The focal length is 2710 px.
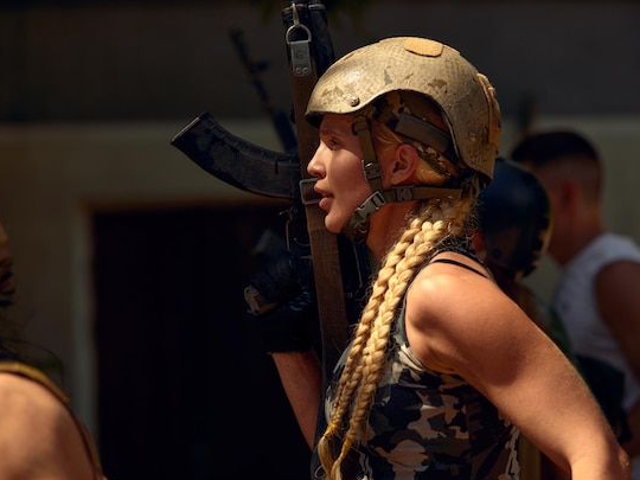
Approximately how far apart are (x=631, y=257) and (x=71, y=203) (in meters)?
3.76

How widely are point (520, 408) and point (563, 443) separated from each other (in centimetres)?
10

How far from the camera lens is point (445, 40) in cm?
1218

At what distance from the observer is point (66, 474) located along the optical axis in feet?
16.2

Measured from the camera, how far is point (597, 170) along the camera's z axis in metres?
9.30

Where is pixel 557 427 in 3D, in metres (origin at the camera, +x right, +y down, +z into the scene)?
(0.39, 0.31, 4.42)

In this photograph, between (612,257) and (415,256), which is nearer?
(415,256)

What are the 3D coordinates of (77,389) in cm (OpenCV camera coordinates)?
(-104, 64, 1160)

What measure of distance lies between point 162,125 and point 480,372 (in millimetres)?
7312

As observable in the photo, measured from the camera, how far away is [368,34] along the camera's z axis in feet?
38.6

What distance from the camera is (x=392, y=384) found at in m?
4.70

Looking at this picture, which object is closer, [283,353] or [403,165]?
[403,165]

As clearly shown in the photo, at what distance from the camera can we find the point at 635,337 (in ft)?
27.0

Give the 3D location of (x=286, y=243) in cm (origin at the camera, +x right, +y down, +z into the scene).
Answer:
(-8, 1, 645)

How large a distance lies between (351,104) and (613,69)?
791cm

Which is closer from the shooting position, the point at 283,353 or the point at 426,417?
the point at 426,417

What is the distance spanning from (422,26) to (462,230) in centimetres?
721

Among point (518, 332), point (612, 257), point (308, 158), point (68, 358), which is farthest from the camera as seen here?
point (68, 358)

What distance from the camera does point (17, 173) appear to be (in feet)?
37.8

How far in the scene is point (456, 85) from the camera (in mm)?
4986

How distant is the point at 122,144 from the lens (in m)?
11.6

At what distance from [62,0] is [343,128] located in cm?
681

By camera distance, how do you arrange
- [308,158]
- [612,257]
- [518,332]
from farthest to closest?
[612,257], [308,158], [518,332]
